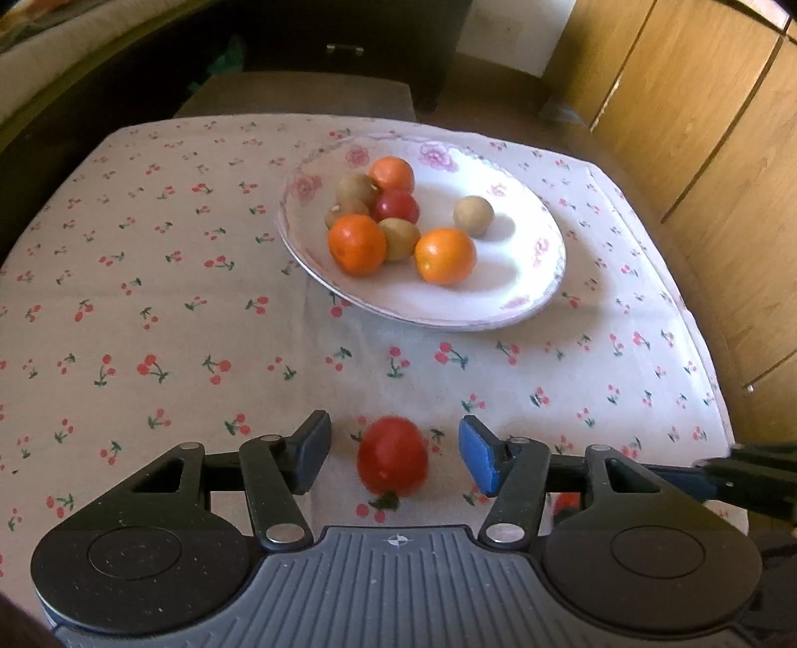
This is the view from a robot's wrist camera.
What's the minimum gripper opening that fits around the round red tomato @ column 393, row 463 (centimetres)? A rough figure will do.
3 centimetres.
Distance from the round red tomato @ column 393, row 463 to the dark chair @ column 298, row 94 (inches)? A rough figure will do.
16 inches.
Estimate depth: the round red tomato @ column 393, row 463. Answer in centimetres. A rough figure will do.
14 centimetres.
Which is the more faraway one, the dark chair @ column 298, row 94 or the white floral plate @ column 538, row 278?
The dark chair.
